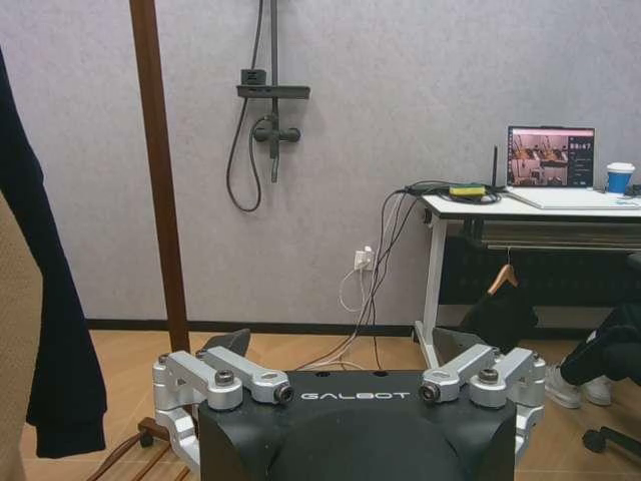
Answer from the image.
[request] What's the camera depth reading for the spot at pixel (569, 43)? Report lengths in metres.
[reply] It's 1.53 meters away.
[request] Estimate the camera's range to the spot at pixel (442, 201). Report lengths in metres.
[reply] Roughly 1.34 meters.
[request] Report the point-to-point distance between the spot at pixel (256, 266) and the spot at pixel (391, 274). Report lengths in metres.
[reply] Approximately 0.62 meters.
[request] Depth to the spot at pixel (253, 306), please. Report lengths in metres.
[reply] I'd estimate 1.89 meters.
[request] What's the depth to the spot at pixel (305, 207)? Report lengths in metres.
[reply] Depth: 1.74 meters.
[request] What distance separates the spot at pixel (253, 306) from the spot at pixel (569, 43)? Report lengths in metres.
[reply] Somewhere around 1.73 meters.
